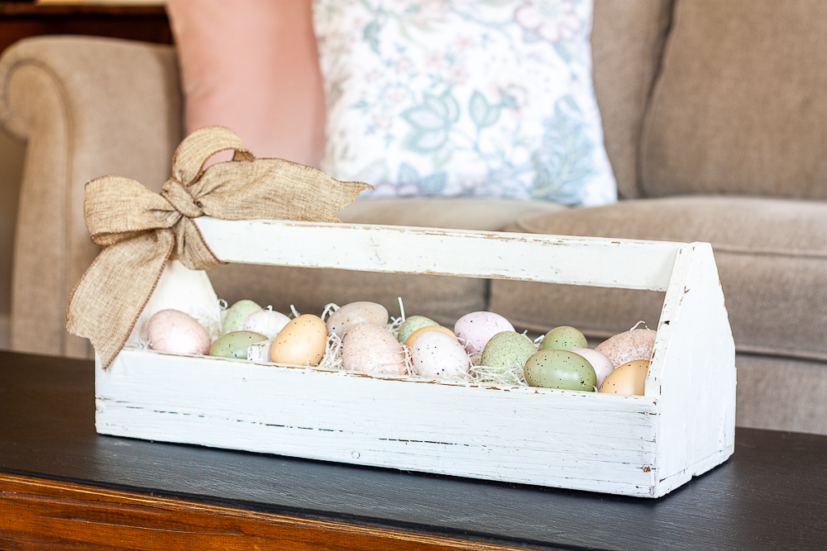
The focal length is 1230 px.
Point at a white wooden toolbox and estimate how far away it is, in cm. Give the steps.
Pixel: (457, 410)
Endpoints: (100, 370), (730, 370)
Size in the image = 730 - 100 = 630 px
True size ~ 47.0 cm
Distance from the camera = focal length * true size / size in the image = 1230 * 47.0 / 630 = 91.8 cm
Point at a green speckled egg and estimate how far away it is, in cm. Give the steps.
Pixel: (560, 371)
Endpoints: (525, 366), (596, 376)
Size in the image = sqrt((596 - 525)**2 + (376 - 366)**2) = 72 px
True size ~ 5.4 cm
Distance from the camera = focal length * true size / size in the image = 1230 * 5.4 / 72 = 92.2 cm
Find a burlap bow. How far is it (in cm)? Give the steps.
Pixel: (175, 230)
Endpoints: (69, 300), (314, 168)
Size in the image = sqrt((314 - 69)**2 + (300 - 168)**2) = 278 px
True size ~ 22.7 cm
Distance from the camera = focal length * true size / size in the image = 1230 * 22.7 / 278 = 100.4 cm
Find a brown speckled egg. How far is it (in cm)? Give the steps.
Pixel: (372, 350)
Endpoints: (341, 341), (404, 361)
Size in the image = sqrt((404 - 341)**2 + (361 - 341)**2) = 66 px
True size ~ 5.2 cm
Distance from the camera = focal length * true size / size in the image = 1230 * 5.2 / 66 = 96.9 cm
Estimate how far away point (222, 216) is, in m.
0.995
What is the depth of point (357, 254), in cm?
96.1
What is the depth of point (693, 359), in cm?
89.4
